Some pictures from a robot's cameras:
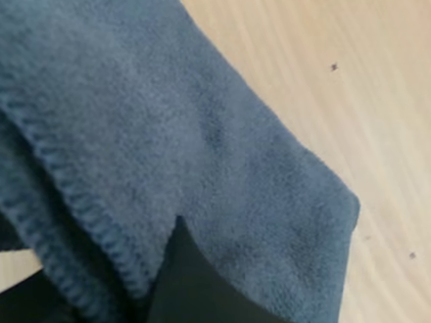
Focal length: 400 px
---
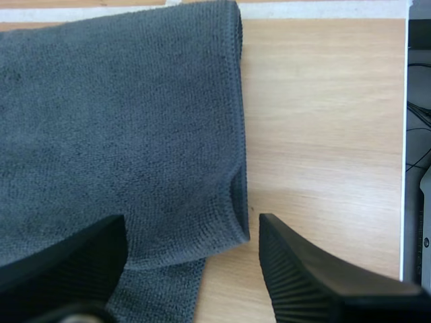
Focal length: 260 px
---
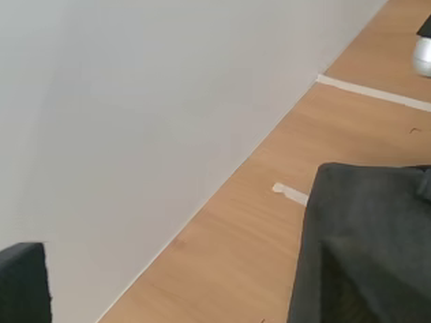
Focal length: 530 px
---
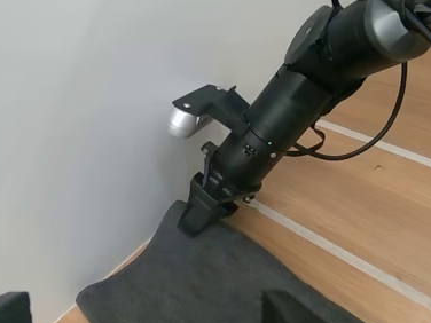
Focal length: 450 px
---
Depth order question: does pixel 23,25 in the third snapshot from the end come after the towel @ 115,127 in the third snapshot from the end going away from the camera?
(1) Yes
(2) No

(1) Yes

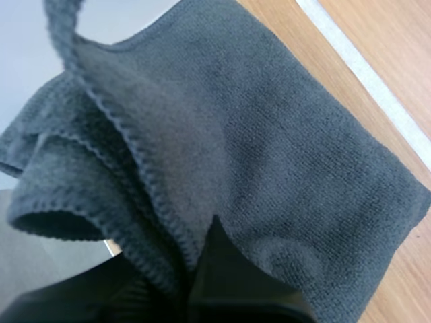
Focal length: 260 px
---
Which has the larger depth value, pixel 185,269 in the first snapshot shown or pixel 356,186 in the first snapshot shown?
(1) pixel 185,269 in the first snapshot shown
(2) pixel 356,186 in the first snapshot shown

(2) pixel 356,186 in the first snapshot shown

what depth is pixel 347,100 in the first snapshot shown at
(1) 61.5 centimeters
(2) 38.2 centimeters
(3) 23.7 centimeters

(3) 23.7 centimeters

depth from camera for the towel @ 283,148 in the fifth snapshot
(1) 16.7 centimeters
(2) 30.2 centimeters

(1) 16.7 centimeters

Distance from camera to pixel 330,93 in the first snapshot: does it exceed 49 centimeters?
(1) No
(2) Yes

(1) No

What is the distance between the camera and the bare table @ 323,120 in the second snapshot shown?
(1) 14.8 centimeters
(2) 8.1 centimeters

(1) 14.8 centimeters

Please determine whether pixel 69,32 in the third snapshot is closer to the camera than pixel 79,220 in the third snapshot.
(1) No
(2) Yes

(2) Yes

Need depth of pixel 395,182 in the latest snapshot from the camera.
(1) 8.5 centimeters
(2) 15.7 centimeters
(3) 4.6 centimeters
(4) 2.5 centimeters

(2) 15.7 centimeters

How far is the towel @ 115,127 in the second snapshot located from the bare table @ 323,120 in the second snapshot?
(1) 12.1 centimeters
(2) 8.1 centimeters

(1) 12.1 centimeters

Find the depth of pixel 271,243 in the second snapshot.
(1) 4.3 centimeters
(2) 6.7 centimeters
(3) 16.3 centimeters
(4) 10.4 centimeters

(4) 10.4 centimeters

